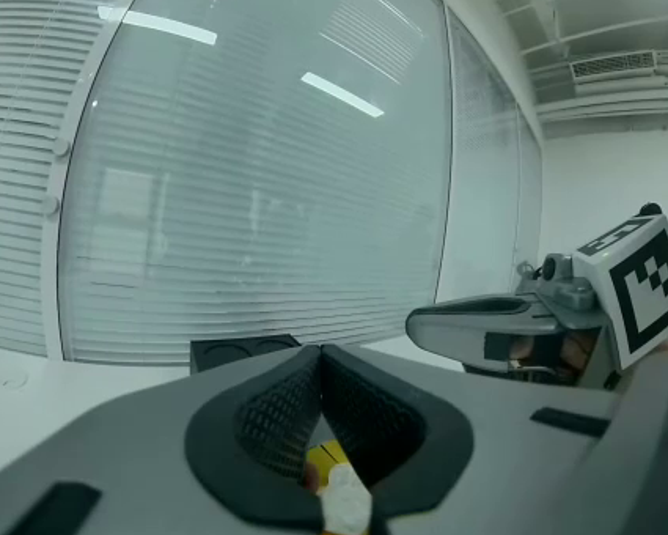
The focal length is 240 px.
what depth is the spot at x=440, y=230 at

The spot at x=440, y=230 sits about 84.0 centimeters away.

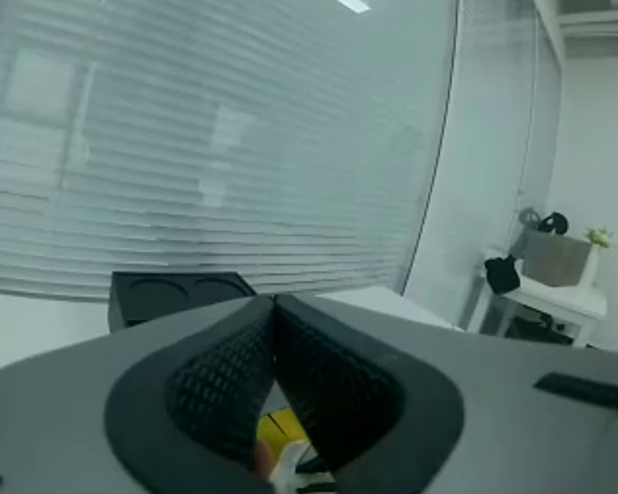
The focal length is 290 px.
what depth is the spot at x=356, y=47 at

The spot at x=356, y=47 sits about 53.8 centimeters away.

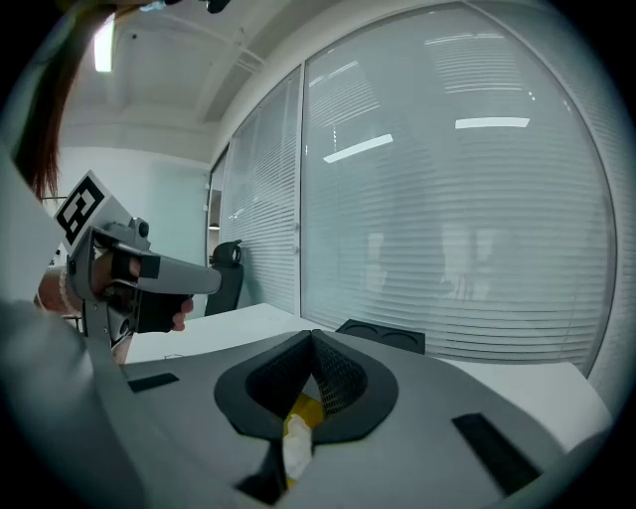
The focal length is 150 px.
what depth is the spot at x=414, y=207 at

The spot at x=414, y=207 sits about 34.4 centimeters away.

